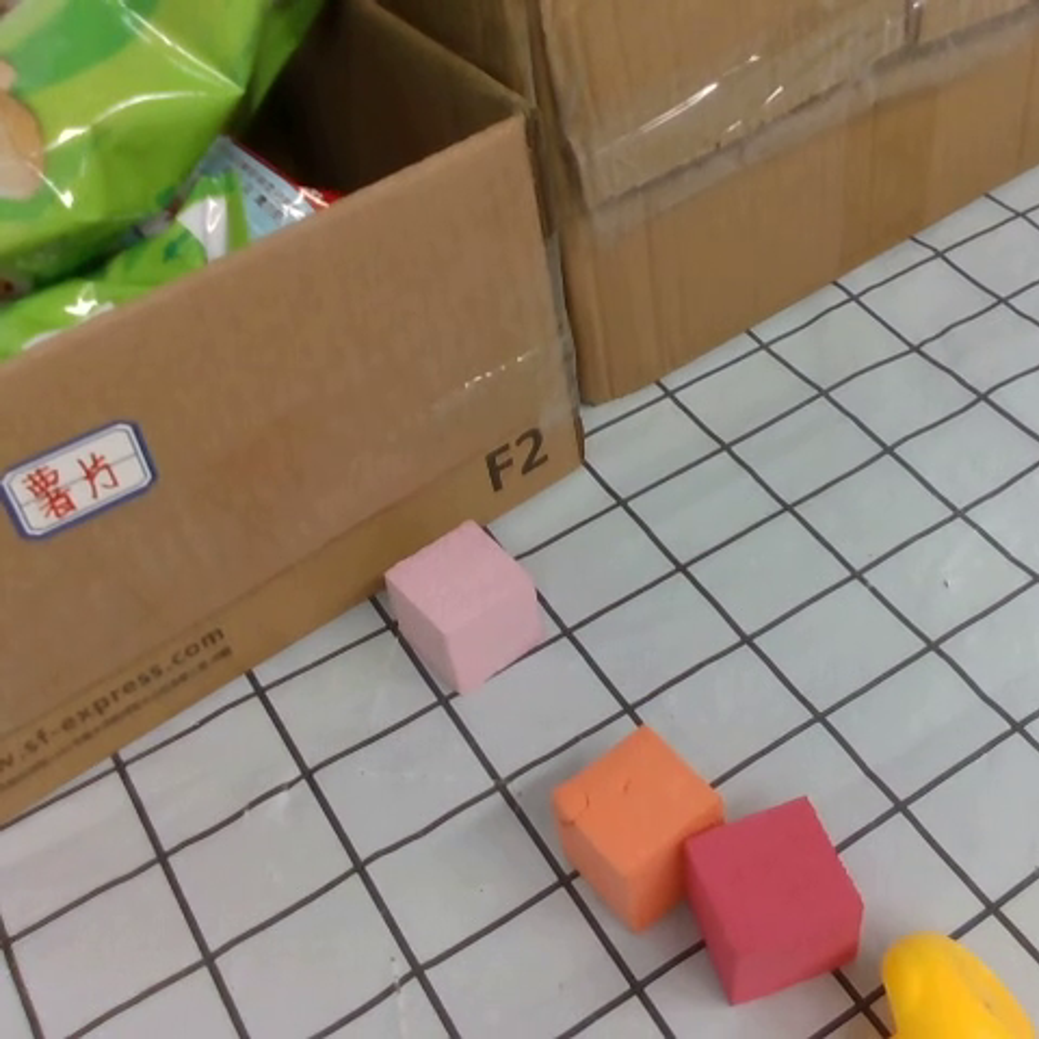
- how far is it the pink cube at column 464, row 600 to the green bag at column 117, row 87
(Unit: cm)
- 18.0 cm
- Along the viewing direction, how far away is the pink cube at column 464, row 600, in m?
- 0.430 m
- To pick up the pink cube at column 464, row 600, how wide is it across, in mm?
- 47 mm
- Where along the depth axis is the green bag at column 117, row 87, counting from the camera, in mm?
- 362 mm
